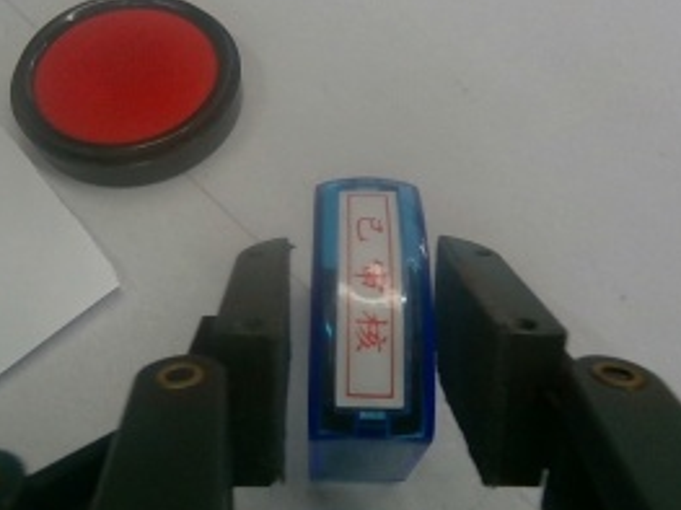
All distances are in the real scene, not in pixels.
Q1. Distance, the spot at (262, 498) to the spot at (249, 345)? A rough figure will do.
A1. It's about 0.07 m.

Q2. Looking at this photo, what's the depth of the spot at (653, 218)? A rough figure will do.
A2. Its depth is about 0.17 m.

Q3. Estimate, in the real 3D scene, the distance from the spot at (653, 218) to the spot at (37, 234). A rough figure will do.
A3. Estimated: 0.18 m.

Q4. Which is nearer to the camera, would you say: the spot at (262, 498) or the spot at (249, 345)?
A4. The spot at (249, 345) is nearer the lens.

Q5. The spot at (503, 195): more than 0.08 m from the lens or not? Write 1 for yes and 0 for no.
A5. 1

